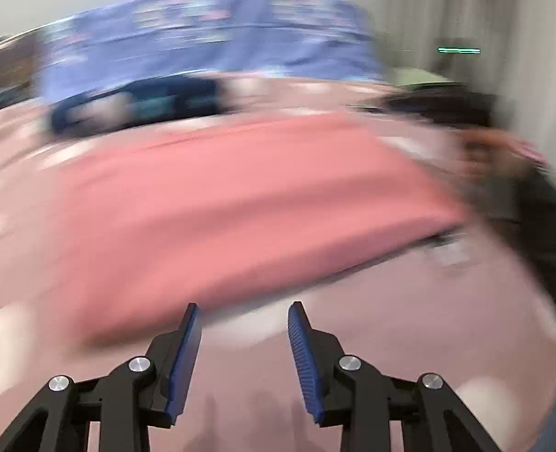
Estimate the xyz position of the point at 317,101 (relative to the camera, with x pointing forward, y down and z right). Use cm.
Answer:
(70.6, -33.6, 11.2)

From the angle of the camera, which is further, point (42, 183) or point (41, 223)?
point (42, 183)

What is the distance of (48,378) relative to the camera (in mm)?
100

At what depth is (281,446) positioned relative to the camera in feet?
0.33

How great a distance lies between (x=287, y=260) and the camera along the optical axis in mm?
192

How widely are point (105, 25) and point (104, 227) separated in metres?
1.11

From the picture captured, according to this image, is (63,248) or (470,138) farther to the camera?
(470,138)

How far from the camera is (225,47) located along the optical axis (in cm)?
93.9

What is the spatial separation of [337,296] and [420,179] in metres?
0.21

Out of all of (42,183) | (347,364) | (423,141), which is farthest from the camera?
(423,141)

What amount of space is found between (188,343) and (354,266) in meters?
0.14

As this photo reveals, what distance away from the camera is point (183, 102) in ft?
1.39

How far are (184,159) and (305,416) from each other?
0.870 ft

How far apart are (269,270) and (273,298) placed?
0.068 feet

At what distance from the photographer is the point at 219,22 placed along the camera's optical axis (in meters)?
0.90

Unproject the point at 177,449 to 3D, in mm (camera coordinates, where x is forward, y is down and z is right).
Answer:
(92, 102, -43)

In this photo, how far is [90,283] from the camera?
0.503ft

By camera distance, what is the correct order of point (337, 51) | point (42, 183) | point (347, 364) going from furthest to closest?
point (337, 51) → point (42, 183) → point (347, 364)

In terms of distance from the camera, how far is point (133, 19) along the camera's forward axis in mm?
781

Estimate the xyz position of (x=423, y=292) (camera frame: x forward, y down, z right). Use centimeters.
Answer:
(18.2, 4.7, 10.7)

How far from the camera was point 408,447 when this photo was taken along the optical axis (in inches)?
2.12

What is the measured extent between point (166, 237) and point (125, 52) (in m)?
1.04

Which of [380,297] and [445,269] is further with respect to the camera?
[445,269]
